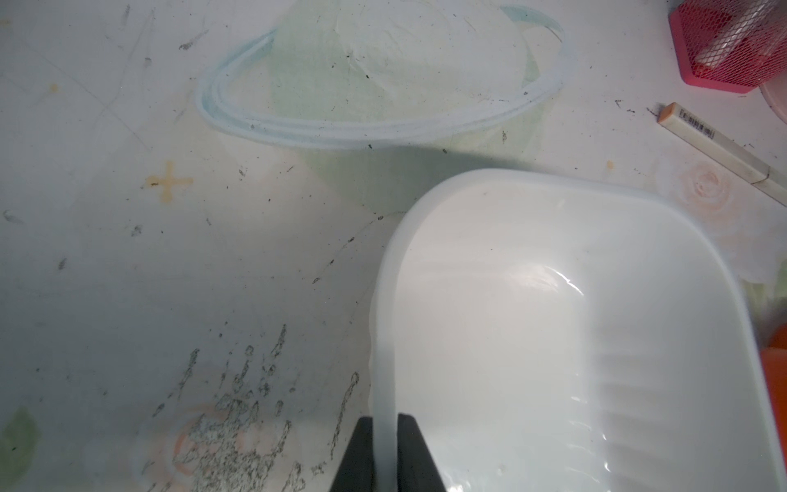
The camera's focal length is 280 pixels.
(1) What is the distance that the fingertips are from the box at (x=550, y=276)?
Solution: About 13.5 centimetres.
